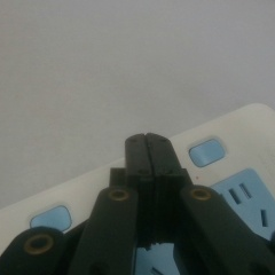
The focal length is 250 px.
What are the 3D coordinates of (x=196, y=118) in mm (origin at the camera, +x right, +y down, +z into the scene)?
(40, -13, 174)

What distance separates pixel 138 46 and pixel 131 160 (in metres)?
0.14

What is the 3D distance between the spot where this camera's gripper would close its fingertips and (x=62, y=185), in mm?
42

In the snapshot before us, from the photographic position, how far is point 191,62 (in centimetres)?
19.3

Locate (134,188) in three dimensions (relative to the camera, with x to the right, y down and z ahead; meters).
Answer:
(-0.001, 0.016, 0.076)

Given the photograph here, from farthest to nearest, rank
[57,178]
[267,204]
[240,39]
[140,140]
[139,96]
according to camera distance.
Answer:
[240,39] → [139,96] → [57,178] → [267,204] → [140,140]

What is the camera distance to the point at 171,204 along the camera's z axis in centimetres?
7.8

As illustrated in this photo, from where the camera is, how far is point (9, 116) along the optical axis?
0.531 ft

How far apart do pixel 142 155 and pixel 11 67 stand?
14.2 cm

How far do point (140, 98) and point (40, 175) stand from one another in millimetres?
84

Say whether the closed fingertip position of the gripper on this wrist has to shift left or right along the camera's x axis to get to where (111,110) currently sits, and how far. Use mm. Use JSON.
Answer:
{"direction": "left", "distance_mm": 20}

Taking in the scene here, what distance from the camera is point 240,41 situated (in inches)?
8.07

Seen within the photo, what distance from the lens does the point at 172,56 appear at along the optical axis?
193mm

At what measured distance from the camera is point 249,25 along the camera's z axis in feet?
0.70

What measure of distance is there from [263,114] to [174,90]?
0.06m

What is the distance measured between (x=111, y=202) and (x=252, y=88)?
6.30 inches

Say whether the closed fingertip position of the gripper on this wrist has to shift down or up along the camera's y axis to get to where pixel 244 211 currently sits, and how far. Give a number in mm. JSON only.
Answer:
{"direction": "down", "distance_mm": 28}

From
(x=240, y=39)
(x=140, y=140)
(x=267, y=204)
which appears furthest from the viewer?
(x=240, y=39)

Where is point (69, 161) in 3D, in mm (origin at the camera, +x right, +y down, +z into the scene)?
(-43, 15, 154)

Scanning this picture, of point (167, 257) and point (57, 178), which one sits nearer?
point (167, 257)

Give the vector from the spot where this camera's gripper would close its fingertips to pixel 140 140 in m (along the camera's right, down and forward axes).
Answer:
(-0.001, -0.005, -0.015)

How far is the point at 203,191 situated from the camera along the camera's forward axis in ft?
0.24

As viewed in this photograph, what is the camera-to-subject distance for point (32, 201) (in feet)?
0.37

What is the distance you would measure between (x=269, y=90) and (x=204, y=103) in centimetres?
5.2

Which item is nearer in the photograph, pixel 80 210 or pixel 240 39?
pixel 80 210

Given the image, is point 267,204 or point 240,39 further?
point 240,39

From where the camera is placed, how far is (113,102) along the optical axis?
17.3cm
